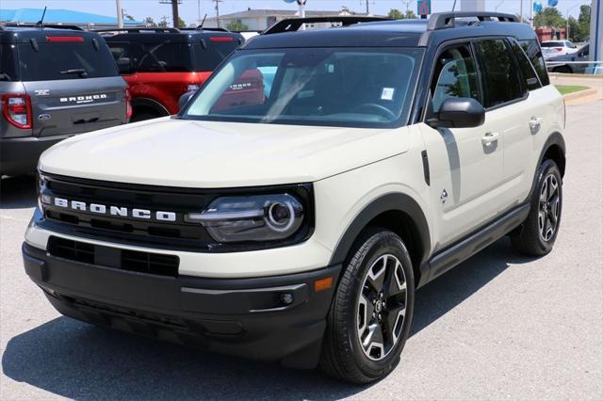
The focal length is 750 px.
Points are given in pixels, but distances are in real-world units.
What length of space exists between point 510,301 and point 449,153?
1.32m

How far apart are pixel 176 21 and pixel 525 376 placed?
165 feet

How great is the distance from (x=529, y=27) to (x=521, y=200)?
1551 mm

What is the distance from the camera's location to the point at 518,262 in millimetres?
6035

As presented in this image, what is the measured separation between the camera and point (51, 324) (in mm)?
4727

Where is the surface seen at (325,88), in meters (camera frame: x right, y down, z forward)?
(0.15, -0.68, 4.55)

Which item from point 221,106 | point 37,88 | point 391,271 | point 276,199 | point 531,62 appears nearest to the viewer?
point 276,199

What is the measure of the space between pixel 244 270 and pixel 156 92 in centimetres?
819

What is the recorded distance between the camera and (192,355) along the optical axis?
421cm

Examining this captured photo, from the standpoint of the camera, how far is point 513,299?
16.8ft

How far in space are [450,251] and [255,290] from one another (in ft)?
5.54

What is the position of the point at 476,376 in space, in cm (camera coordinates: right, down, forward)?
(92, 92, 393)

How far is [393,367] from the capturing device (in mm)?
4004

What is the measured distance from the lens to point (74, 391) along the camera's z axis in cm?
379

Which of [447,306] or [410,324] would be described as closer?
[410,324]

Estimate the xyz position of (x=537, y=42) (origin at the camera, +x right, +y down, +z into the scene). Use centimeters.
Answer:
(196, -131, 622)

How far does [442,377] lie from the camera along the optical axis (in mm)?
3912

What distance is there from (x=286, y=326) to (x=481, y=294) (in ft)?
7.78

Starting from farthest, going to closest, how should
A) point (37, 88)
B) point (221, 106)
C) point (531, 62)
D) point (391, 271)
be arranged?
point (37, 88)
point (531, 62)
point (221, 106)
point (391, 271)

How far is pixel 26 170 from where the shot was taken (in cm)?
840

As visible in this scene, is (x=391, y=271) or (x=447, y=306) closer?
(x=391, y=271)

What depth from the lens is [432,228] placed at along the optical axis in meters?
4.25
